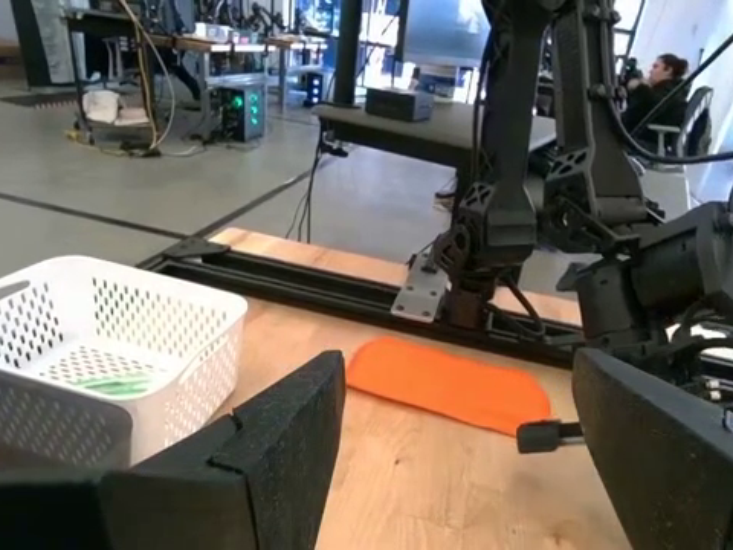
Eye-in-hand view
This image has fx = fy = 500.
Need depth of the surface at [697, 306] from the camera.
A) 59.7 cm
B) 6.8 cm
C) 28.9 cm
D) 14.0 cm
C
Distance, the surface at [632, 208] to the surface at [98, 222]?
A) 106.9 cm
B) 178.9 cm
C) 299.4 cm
C
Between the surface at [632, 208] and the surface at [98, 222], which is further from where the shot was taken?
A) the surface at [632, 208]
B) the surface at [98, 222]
B
